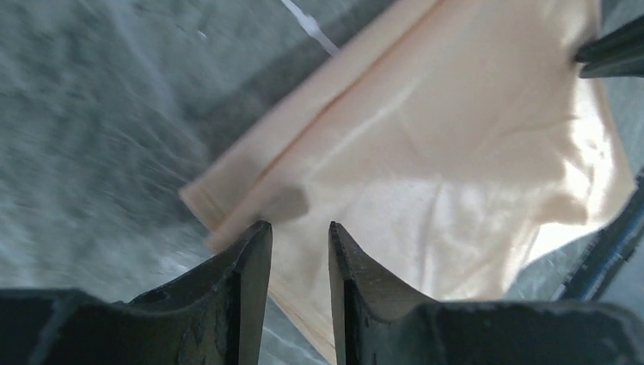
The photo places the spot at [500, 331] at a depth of 1.3 inches.
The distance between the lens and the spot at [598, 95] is 10.2 inches.
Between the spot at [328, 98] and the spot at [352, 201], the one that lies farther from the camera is the spot at [352, 201].
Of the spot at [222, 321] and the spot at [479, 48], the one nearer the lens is the spot at [222, 321].
